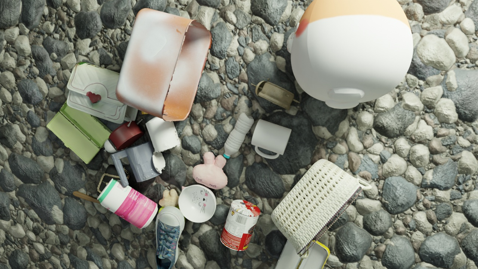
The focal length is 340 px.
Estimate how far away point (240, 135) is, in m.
0.95
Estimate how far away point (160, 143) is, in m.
0.97
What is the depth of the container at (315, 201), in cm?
88.7
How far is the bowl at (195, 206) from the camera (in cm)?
102.4
